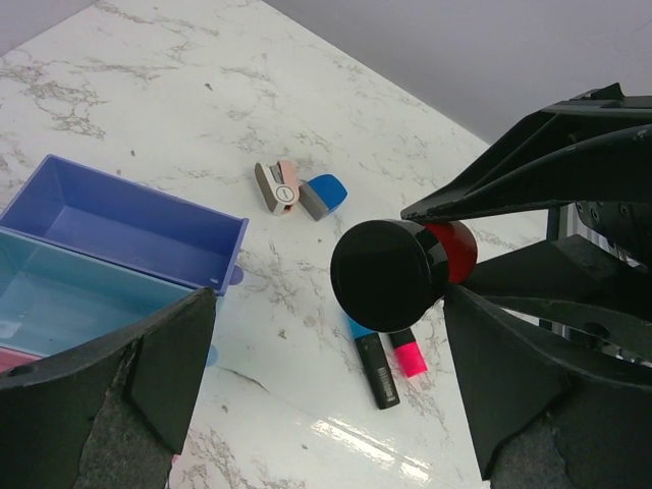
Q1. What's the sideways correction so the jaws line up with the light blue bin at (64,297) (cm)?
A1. Something like 22.4cm left.

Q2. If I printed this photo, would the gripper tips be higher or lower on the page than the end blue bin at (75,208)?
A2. In the photo, the gripper tips appear lower than the end blue bin at (75,208).

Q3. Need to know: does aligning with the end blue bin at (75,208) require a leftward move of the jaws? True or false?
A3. True

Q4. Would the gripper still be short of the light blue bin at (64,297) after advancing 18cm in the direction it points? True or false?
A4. False

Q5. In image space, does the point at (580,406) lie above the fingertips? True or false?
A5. False.

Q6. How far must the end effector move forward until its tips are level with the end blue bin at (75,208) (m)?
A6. I'd say 0.184m.

